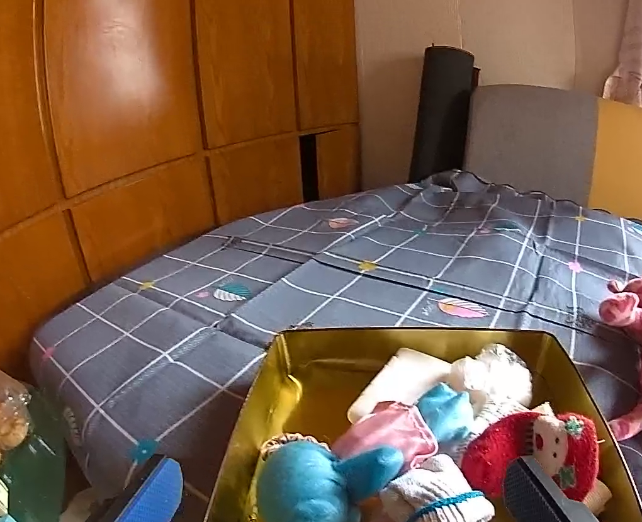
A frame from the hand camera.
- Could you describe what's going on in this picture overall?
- A shiny gold box holding small soft items in blue, pink, white and red sits in front of a bed with a grey checked cover. Wooden panels line the left side, and a dark roll stands by the grey and yellow headboard. Parts of a gripper poke in at the bottom edge.
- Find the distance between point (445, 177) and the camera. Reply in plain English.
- About 42.0 in.
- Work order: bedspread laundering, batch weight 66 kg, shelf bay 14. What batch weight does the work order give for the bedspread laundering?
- 66 kg
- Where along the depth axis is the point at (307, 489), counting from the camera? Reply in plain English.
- Roughly 7.0 in.
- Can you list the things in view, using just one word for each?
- Box, bed, bedspread, headboard, panels, roll, wall, gripper
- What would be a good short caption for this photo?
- Gold box of soft items by a bed
